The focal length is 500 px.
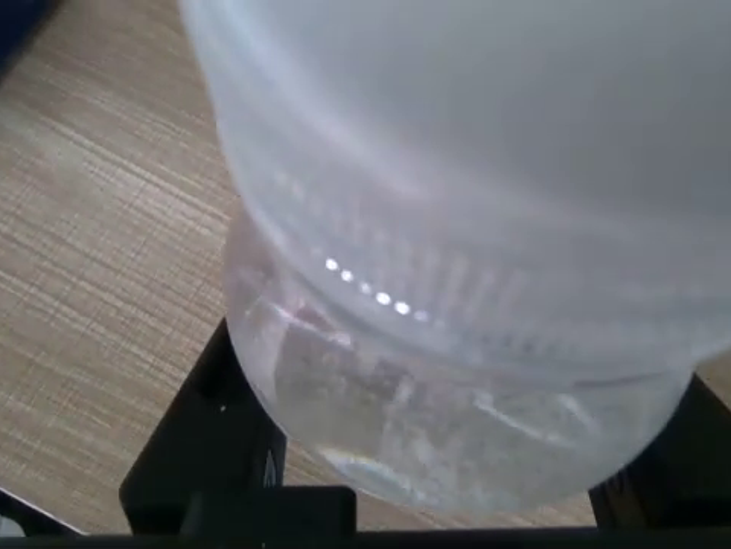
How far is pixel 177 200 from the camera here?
8.89 inches

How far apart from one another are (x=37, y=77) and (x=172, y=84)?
6.1 cm

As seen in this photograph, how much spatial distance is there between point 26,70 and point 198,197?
10.3 centimetres

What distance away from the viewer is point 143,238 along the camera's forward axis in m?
0.220

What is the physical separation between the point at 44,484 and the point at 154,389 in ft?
0.169

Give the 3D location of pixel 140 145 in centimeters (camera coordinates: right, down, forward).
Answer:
(-10.4, -6.0, 23.1)

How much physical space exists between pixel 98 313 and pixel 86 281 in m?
0.015

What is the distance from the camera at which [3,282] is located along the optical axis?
21.1 centimetres

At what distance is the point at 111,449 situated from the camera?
0.197m

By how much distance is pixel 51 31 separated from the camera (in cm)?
23.9

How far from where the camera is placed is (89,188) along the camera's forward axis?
22.4cm

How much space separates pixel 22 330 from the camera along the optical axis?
0.206 meters

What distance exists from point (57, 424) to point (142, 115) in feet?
0.462

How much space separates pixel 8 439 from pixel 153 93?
0.530 ft

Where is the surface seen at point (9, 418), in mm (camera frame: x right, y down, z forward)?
(-140, 57, 198)

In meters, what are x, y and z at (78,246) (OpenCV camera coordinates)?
(-0.124, -0.012, 0.217)

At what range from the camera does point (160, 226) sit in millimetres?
222

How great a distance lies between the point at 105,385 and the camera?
20.3cm
